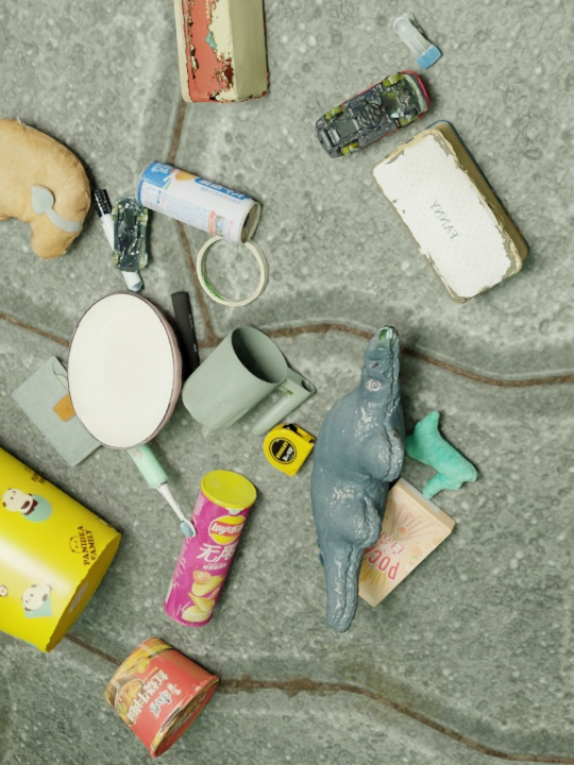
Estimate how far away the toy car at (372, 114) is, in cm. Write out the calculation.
Edge pixels: (319, 140), (425, 85)
Actual size ≈ 12.0 cm
Size in the image = √((425 − 319)² + (140 − 85)²) = 119 px
Focal length ≈ 980 px
Distance = focal length × actual size / size in the image = 980 × 12.0 / 119 = 98.8 cm
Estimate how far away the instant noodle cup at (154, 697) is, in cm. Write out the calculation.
Edge pixels: (217, 675), (151, 756)
Actual size ≈ 14.4 cm
Size in the image = √((217 − 151)² + (756 − 675)²) = 104 px
Distance = focal length × actual size / size in the image = 980 × 14.4 / 104 = 135.7 cm
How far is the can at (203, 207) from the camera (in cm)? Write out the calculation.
Edge pixels: (139, 179), (255, 225)
Actual size ≈ 13.9 cm
Size in the image = √((255 − 139)² + (225 − 179)²) = 125 px
Distance = focal length × actual size / size in the image = 980 × 13.9 / 125 = 109.0 cm
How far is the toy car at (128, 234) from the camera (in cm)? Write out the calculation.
Edge pixels: (131, 197), (130, 271)
Actual size ≈ 8.8 cm
Size in the image = √((131 − 130)² + (271 − 197)²) = 74 px
Distance = focal length × actual size / size in the image = 980 × 8.8 / 74 = 116.5 cm
